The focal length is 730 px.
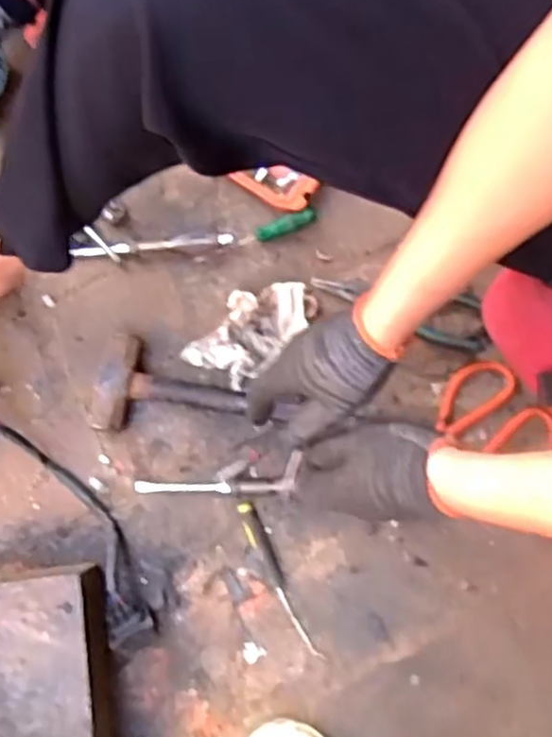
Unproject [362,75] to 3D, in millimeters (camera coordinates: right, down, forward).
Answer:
(51, -176, 413)

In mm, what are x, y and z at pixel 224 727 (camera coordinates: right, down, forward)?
(-51, 347, 771)

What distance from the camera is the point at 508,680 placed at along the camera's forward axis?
76.3 centimetres

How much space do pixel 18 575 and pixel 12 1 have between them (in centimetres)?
62.0

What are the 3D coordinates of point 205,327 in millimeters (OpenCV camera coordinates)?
(-77, -51, 798)

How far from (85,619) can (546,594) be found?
17.77 inches

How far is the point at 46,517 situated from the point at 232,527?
192mm

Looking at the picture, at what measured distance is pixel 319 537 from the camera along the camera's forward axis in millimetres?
783

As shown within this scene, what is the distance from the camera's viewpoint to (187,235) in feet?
2.605

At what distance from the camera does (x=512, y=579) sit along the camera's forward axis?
0.767 m

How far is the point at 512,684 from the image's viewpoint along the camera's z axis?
0.764 metres

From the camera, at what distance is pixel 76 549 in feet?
2.532

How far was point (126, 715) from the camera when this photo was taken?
76.4cm

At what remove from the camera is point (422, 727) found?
76.6 centimetres

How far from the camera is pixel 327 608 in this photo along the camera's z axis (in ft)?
2.550

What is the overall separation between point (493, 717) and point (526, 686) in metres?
0.044

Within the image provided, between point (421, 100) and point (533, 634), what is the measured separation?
563 millimetres

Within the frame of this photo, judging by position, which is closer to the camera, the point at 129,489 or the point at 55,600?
the point at 55,600

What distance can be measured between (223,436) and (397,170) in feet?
1.336
